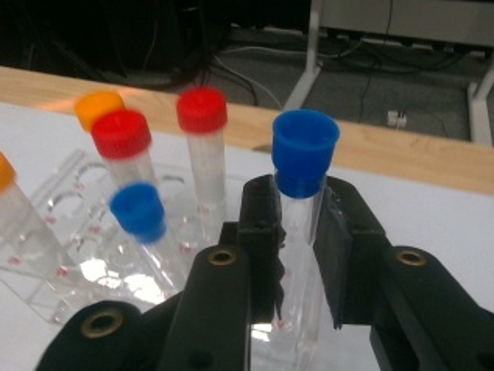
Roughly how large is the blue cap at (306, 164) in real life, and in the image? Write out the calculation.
Actual size ≈ 2.0 cm
Opposite edges: (306, 109), (306, 197)
Apparent size = 197 − 109 = 88 px
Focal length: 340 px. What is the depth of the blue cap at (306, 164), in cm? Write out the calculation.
Distance = focal length × actual size ÷ apparent size = 340 × 2.0 ÷ 88 = 7.7 cm
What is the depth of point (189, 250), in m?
0.155
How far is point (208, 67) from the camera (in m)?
1.691
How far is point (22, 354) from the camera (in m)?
0.191
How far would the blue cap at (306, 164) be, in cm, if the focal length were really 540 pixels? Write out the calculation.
Distance = focal length × actual size ÷ apparent size = 540 × 2.0 ÷ 88 = 12.3 cm
